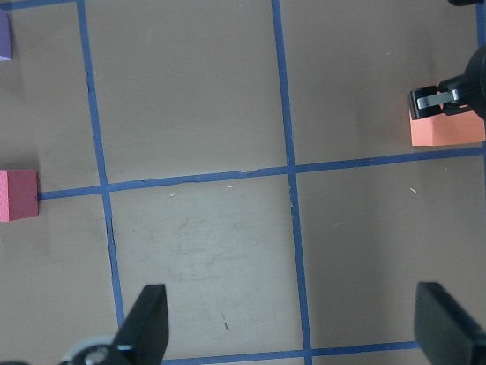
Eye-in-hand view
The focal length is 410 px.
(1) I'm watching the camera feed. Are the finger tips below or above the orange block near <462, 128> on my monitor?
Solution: below
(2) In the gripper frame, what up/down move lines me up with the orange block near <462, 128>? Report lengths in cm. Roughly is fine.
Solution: up by 5 cm
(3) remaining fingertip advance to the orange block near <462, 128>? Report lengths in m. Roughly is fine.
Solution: 0.30 m
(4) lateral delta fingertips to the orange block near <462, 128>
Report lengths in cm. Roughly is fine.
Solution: right by 20 cm
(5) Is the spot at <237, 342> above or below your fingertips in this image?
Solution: below
